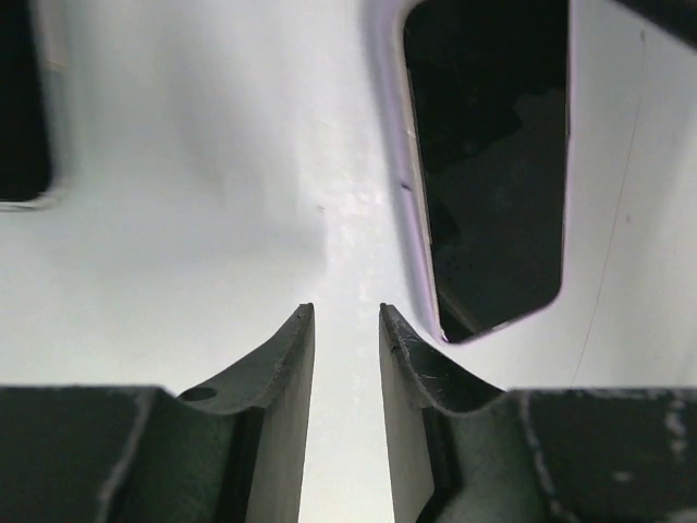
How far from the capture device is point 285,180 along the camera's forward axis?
6.42 inches

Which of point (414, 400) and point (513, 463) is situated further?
point (414, 400)

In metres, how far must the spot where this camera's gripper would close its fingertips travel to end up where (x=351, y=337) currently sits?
0.052

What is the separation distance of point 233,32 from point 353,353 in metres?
0.141

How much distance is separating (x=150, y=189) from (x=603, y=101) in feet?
0.639

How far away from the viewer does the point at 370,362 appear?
0.208 meters

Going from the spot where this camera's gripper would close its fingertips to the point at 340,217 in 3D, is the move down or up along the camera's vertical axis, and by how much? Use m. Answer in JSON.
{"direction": "up", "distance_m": 0.037}

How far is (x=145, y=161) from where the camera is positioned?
0.147 meters

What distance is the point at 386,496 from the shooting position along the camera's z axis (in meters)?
0.249

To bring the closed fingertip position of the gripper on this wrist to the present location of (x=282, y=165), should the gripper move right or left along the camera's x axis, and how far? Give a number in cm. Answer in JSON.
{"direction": "left", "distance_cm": 2.4}

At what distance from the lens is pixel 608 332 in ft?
0.818

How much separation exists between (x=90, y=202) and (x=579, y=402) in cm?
16.0

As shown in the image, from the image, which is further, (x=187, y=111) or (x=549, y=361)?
(x=549, y=361)

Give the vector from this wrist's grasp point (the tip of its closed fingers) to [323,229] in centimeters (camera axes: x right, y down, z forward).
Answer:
(-1.0, -3.2, 2.6)

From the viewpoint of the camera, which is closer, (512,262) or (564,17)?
(564,17)

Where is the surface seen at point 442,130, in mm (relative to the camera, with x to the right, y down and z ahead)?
(34, -51, 161)

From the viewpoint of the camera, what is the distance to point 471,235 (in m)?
0.183

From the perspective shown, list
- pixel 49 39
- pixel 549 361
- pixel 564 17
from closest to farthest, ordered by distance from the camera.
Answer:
pixel 49 39 → pixel 564 17 → pixel 549 361

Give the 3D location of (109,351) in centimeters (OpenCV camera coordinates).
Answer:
(-9.7, 3.4, 16.8)

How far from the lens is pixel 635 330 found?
0.839 feet

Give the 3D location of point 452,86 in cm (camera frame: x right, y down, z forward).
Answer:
(3.7, -6.6, 15.6)

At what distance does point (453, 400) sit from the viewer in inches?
2.78

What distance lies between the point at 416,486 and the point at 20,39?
0.151 metres

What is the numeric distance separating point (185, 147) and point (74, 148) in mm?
35

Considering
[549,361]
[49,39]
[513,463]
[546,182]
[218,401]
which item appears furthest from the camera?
[549,361]

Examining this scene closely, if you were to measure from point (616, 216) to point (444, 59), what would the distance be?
0.132 m

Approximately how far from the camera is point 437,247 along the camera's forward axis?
180 millimetres
